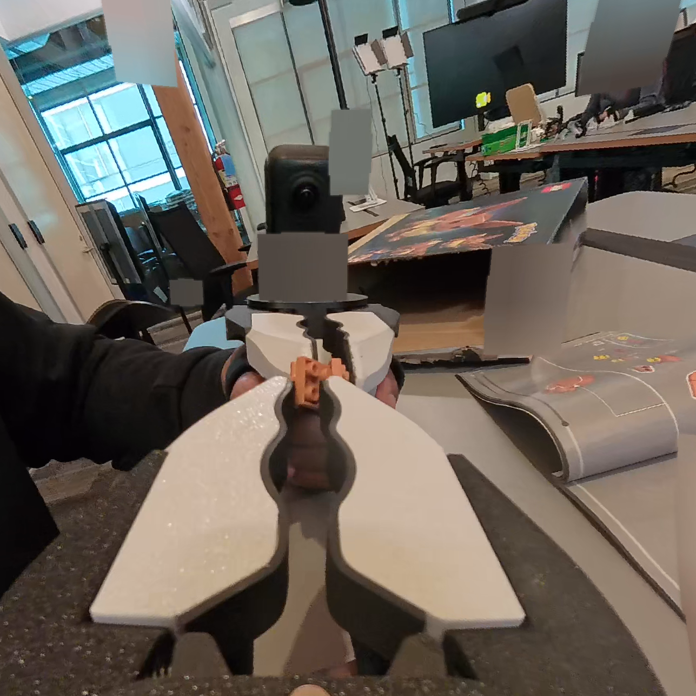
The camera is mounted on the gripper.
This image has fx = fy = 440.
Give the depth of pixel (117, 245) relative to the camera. Maybe 168.2 cm.
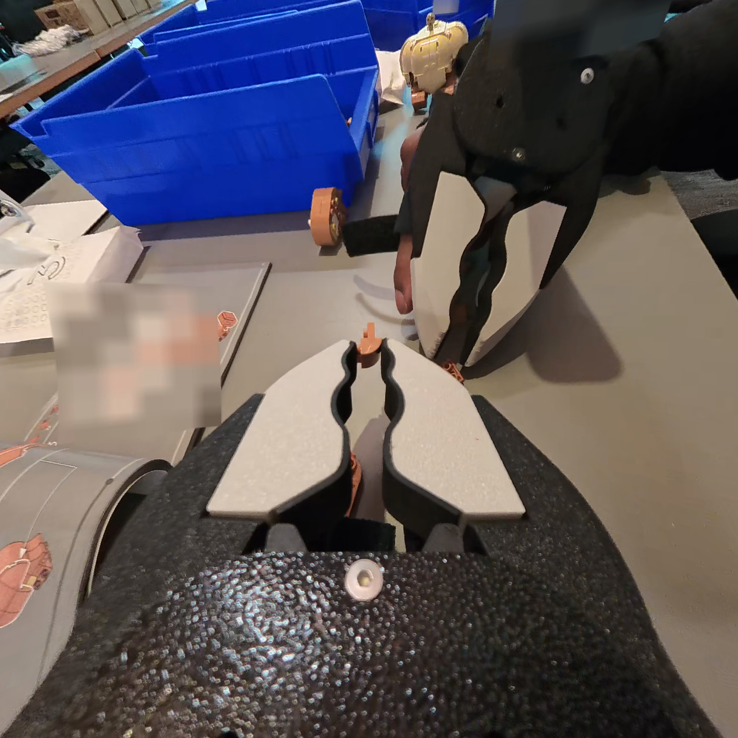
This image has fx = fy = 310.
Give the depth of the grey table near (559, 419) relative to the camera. Maybe 16.6 cm.
